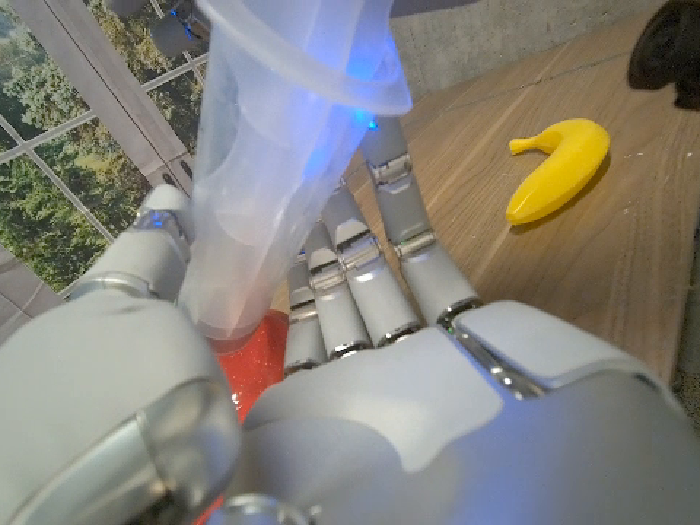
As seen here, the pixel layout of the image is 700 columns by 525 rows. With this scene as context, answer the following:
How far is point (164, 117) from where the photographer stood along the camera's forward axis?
646 mm

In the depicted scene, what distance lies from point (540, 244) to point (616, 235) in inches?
1.75

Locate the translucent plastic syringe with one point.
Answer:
(264, 174)

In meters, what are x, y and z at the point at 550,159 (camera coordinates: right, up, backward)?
(0.173, 0.081, -0.288)

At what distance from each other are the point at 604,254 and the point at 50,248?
73.9 centimetres

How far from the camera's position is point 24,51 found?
0.505 metres

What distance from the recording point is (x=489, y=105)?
1.942 feet

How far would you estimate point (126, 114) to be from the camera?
0.601 meters

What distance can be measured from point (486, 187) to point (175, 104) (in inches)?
24.61

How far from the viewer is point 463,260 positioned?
11.02 inches

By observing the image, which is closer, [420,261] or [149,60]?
[420,261]

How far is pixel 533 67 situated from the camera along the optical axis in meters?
0.651

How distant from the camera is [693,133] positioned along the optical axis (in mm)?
277

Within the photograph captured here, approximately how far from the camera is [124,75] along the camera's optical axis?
598 millimetres

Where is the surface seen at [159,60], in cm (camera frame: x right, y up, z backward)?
(-37.4, 36.4, -63.7)

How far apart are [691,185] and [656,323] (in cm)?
12.7

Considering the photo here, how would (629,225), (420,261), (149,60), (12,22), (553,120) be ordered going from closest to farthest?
(420,261) → (629,225) → (553,120) → (12,22) → (149,60)
